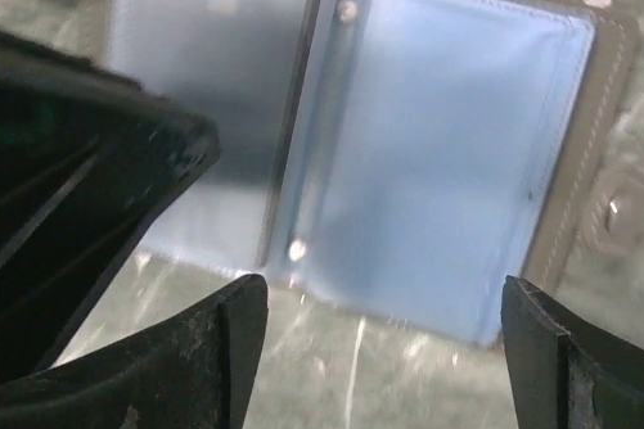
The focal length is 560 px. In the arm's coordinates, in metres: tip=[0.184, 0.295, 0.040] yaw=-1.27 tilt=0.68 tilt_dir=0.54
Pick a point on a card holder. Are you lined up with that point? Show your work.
Card holder: pixel (408, 91)
Spot straight below the gripper: (403, 264)
Error right in the picture: about 0.002 m
Error up in the picture: about 0.053 m
Picture right, in the arm's axes = (cos(yaw), sin(yaw)) = (cos(-1.27), sin(-1.27)) = (0.296, -0.955)
Picture up, in the arm's axes = (-sin(yaw), cos(yaw)) = (0.955, 0.296)
Move = error right * picture right + error up * picture up = 0.002 * (0.296, -0.955) + 0.053 * (0.955, 0.296) = (0.051, 0.014) m
Goal = tip + move = (0.184, 0.295) + (0.051, 0.014) = (0.235, 0.309) m
Distance to move = sqrt(0.051^2 + 0.014^2) = 0.053 m
Lined up (within 0.02 m)? 0.053 >= 0.02, so no
